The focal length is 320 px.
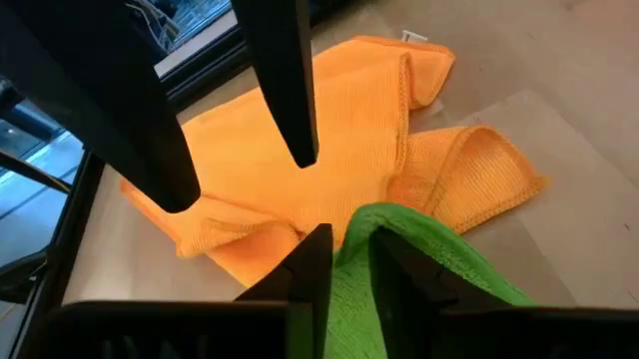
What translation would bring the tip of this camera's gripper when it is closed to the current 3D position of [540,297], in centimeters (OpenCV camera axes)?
(8.3, 3.0, 2.7)

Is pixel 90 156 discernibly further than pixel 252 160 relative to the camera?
Yes

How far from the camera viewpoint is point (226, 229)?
7.88 inches

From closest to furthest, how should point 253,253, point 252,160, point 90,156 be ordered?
point 253,253, point 252,160, point 90,156

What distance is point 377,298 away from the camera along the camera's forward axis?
94 millimetres

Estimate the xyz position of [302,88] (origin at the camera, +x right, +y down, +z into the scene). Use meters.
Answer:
(-0.004, -0.019, 0.063)

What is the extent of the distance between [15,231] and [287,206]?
358.0cm

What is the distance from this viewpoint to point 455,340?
0.051 meters

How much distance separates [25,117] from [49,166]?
50.1 cm

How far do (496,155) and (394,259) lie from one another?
0.402ft

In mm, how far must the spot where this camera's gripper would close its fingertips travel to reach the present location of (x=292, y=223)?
100

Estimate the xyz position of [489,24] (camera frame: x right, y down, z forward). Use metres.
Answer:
(0.119, -0.113, 0.227)

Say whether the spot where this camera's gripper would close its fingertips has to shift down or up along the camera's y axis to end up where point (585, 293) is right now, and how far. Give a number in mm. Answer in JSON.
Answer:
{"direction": "down", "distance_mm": 26}

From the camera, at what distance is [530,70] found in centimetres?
19.3

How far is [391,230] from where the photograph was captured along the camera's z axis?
0.095 metres

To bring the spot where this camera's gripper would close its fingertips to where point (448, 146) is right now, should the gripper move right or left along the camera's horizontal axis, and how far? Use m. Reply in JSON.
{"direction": "right", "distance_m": 0.059}

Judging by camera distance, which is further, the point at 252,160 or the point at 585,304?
the point at 252,160

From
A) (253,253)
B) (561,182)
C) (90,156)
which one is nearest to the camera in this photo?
(561,182)

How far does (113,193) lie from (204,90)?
157mm

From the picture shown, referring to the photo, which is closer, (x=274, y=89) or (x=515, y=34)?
(x=274, y=89)

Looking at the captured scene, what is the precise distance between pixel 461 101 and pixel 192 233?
0.644 ft

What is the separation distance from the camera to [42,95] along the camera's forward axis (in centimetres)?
6.1

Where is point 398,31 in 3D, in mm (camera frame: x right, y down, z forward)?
(64, -128, 270)

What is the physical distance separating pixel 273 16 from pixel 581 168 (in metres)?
0.167

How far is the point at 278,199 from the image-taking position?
0.216 m

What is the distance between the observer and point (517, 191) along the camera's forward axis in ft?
0.516

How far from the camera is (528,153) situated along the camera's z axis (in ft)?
0.556
